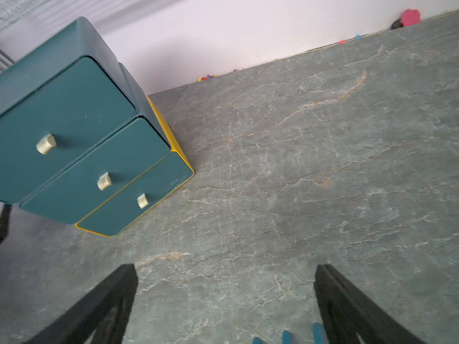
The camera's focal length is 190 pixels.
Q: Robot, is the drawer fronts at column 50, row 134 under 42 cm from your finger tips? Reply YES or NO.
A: YES
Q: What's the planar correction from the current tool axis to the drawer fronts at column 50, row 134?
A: left: 18.3 cm, up: 2.7 cm
